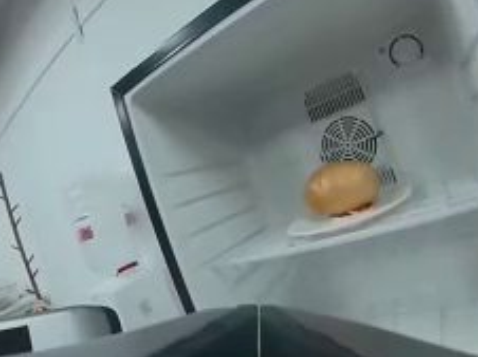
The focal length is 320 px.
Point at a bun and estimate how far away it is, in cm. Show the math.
Position in the image: (339, 189)
Edges: (305, 189), (377, 189)
Span in pixels = 377 - 305 = 72 px
True span ≈ 8.2 cm
Distance = focal length · true span / span in pixels = 320 · 8.2 / 72 = 36.4 cm
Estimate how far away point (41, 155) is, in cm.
181.1
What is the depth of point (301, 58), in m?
0.44
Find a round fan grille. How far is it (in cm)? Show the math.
Position in the image: (347, 140)
Edges: (322, 139), (377, 139)
Span in pixels = 377 - 322 = 55 px
True span ≈ 8.0 cm
Distance = focal length · true span / span in pixels = 320 · 8.0 / 55 = 46.5 cm
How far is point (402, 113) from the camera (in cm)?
41.5
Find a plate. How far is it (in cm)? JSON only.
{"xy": [377, 212], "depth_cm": 33.2}
